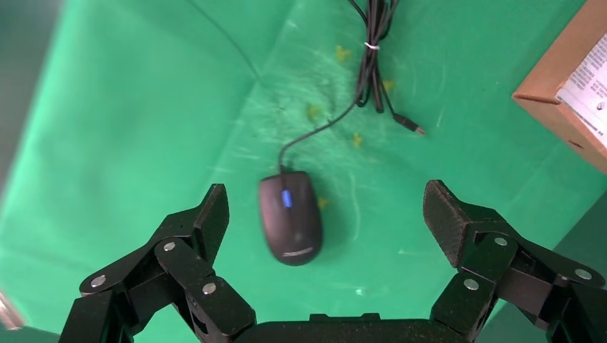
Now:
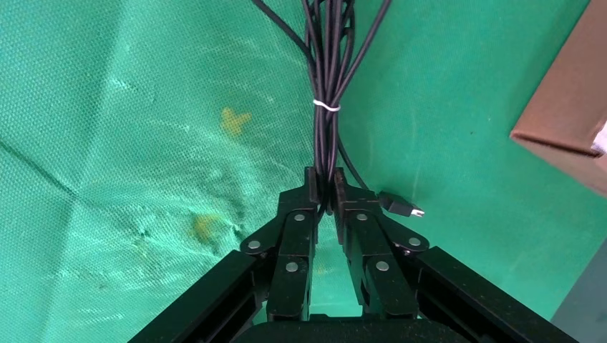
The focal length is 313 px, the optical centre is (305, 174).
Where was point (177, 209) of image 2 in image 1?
[302, 97]
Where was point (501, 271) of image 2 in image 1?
[499, 206]
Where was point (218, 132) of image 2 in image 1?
[332, 58]
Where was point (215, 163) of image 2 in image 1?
[326, 76]
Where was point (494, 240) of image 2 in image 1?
[495, 177]
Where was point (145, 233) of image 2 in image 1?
[283, 107]
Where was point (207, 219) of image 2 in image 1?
[315, 109]
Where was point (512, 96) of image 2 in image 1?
[515, 69]
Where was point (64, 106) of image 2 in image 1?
[265, 31]
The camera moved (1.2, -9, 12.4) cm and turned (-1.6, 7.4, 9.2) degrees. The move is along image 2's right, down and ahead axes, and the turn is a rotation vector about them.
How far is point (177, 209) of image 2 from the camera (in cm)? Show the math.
Match in image 1: (302, 97)
Lens distortion: small
With the camera's turn undone = (302, 97) rotated by (1.6, -7.4, -9.2) degrees = (248, 91)
Parallax in y = 91 - 209 = -118 px
Pixels from centre = 91 - 174 = -83 px
Depth = (focal length * move down - pixels from centre * move ahead) / parallax = (313 * (-9) - (-83) * 12.4) / (-118) = (-2817 - (-1029.2)) / (-118) = -1787.8 / (-118) = 15.2 cm
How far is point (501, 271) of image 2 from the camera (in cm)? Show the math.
Match in image 1: (499, 206)
Lens distortion: small
With the camera's turn undone = (499, 206) rotated by (1.6, -7.4, -9.2) degrees = (449, 169)
Parallax in y = 169 - 271 = -102 px
Pixels from centre = 169 - 174 = -5 px
Depth = (focal length * move down - pixels from centre * move ahead) / parallax = (313 * (-9) - (-5) * 12.4) / (-102) = (-2817 - (-62)) / (-102) = -2755 / (-102) = 27.0 cm
